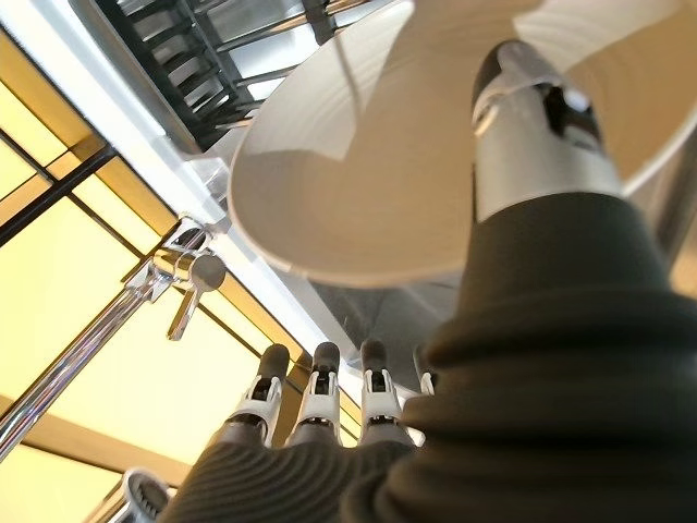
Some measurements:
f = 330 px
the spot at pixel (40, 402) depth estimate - 0.325 m
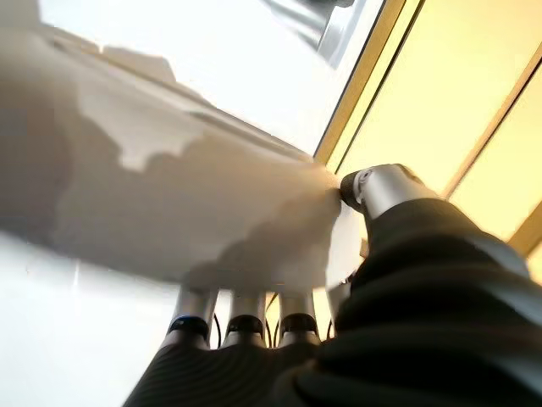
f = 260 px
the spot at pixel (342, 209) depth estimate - 0.106 m
